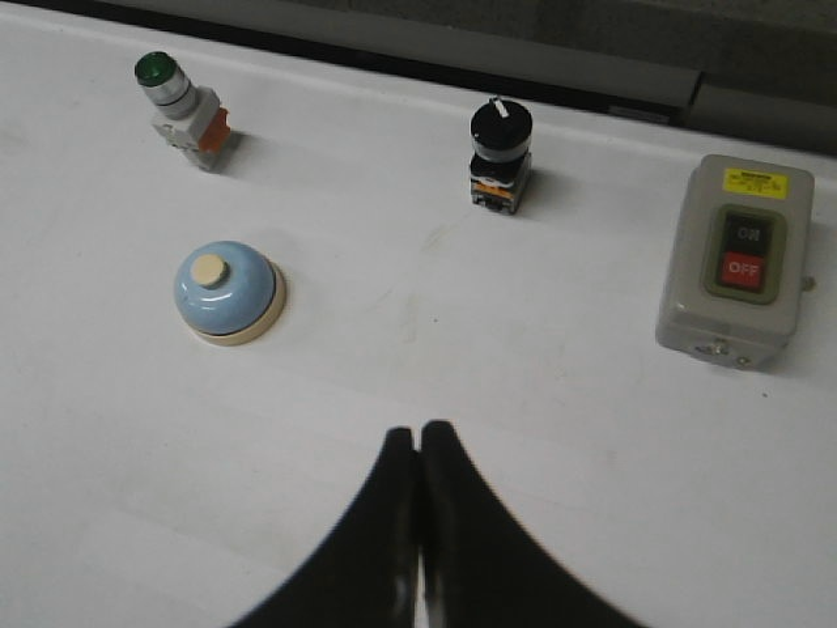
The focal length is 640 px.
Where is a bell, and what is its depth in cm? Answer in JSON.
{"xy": [229, 289], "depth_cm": 36.9}
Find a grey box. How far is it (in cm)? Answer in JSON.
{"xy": [734, 259], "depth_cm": 32.2}
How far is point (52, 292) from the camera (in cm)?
42.1
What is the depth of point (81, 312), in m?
0.41
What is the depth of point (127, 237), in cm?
43.4
